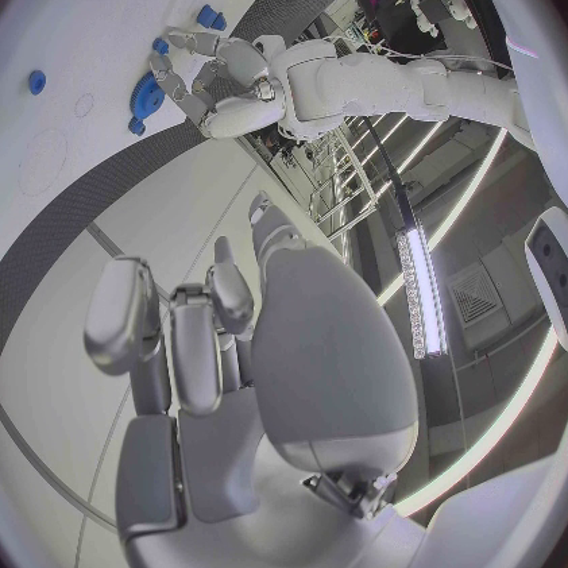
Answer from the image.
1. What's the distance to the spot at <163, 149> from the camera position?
314 millimeters.
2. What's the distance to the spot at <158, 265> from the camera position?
883 millimeters.
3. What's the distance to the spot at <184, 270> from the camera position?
1002 millimeters.
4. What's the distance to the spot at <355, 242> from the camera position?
2279 millimeters.
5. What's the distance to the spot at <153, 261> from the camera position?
854 millimeters.
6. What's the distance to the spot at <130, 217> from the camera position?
740 millimeters.
